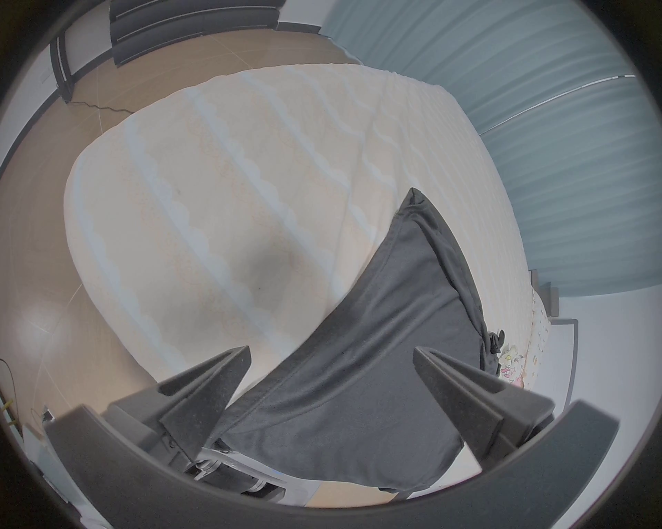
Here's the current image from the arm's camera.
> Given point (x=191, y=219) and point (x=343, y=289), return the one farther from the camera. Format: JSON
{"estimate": "point (x=343, y=289)"}
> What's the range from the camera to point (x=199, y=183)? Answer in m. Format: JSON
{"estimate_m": 0.125}
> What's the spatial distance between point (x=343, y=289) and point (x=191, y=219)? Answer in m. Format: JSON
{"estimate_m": 0.152}
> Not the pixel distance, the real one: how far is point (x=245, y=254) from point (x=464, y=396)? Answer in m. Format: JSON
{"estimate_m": 0.162}
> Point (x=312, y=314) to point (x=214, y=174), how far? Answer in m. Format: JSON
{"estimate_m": 0.155}
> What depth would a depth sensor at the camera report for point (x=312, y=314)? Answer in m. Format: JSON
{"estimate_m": 0.159}
